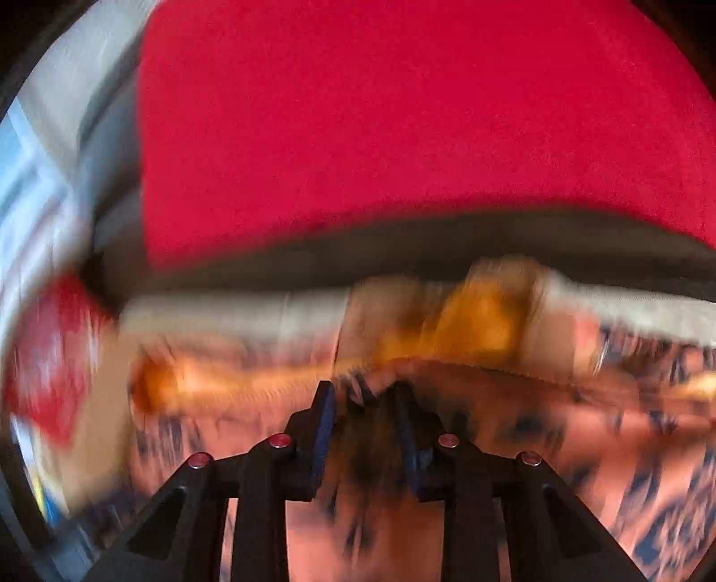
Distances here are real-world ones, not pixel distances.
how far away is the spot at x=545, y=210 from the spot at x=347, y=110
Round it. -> about 16 cm
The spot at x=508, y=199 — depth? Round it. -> about 16 cm
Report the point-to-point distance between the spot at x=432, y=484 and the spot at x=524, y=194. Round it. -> about 18 cm
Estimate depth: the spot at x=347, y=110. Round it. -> about 16 cm
